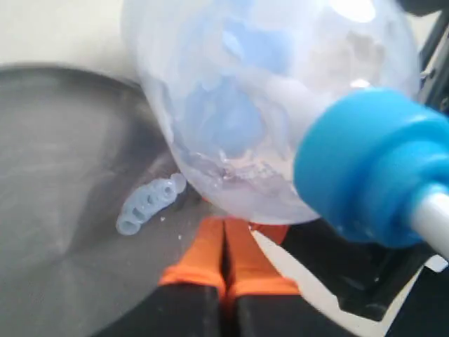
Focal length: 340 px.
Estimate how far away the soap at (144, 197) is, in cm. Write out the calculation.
Actual size ~ 2.4 cm
Opposite edges: (137, 188), (157, 211)
Size in pixels = sqrt((157 - 137)**2 + (211 - 188)**2) = 30 px
Distance = focal length * actual size / size in pixels = 340 * 2.4 / 30 = 27.2 cm
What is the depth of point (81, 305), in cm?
24.9
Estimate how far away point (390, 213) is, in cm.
6.6
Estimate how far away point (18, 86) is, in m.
0.23
